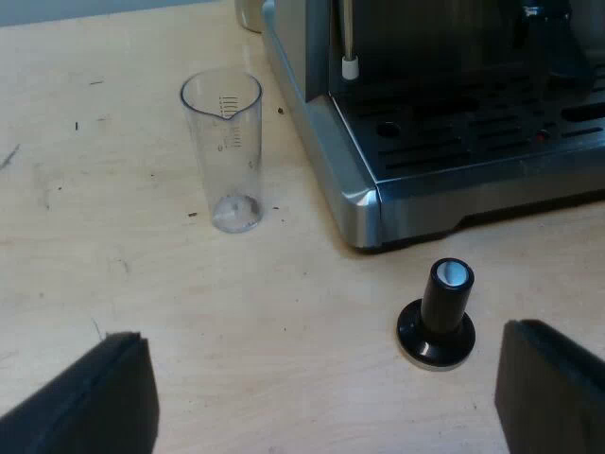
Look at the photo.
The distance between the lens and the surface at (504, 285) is 41 cm.
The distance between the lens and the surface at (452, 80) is 48 cm.
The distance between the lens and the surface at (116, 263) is 42 cm.
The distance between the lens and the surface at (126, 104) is 55 cm.
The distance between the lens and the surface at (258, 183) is 42 cm.
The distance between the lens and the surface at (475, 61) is 48 cm.
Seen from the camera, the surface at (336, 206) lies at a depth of 42 cm.
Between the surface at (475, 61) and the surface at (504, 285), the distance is 19 cm.
